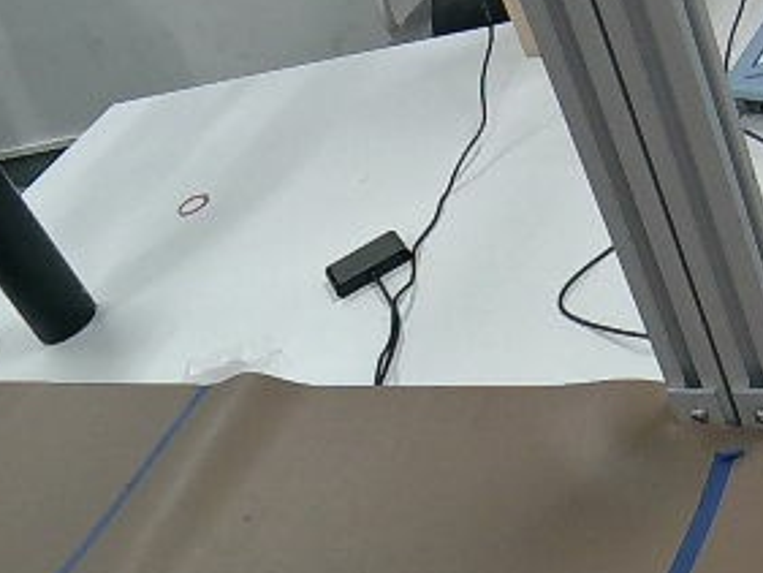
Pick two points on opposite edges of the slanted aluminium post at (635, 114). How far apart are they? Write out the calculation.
Real size ≈ 6.4 cm
Edges: (573, 135), (725, 84)
Size in pixels = √((725 - 573)² + (135 - 84)²) = 160 px
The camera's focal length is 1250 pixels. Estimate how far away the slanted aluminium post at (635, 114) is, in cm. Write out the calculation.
Depth = focal length × real size / size in pixels = 1250 × 6.4 / 160 = 50.0 cm
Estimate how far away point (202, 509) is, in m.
0.780
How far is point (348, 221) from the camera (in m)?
1.207
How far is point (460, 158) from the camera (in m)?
1.188
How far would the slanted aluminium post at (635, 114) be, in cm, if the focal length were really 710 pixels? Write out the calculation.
Depth = focal length × real size / size in pixels = 710 × 6.4 / 160 = 28.4 cm
